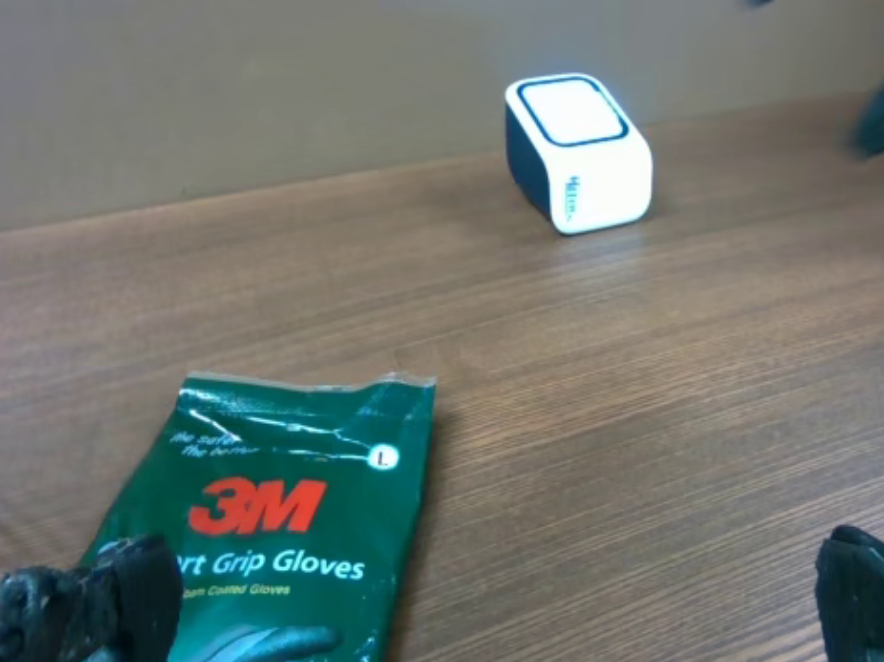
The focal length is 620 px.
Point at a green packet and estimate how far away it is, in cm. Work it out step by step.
Location: (277, 479)
Edges: (100, 529), (411, 532)
Size in pixels = √((411 − 100)² + (532 − 529)²) = 311 px
Actual size ≈ 13.7 cm
Distance from the camera = focal length × actual size ÷ size in pixels = 620 × 13.7 ÷ 311 = 27.3 cm
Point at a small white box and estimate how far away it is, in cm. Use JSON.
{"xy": [579, 151], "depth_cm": 46.2}
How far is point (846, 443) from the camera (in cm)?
31.3
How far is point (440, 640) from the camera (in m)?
0.238
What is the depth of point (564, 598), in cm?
25.1
